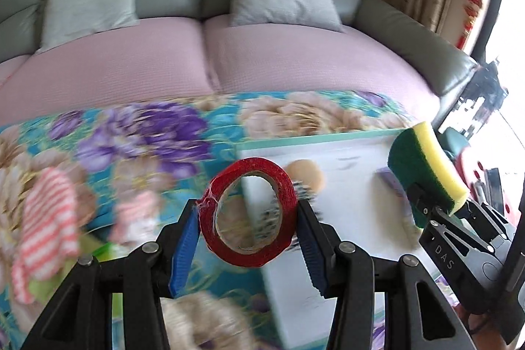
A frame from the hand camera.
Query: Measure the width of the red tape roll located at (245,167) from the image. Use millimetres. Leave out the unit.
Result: 55
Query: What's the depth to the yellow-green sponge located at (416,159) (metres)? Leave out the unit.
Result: 0.158
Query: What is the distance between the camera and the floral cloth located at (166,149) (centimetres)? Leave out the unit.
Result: 28.6
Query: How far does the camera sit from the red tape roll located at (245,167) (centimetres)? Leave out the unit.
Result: 11.6
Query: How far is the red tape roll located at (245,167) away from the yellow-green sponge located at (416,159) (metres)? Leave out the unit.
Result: 0.157
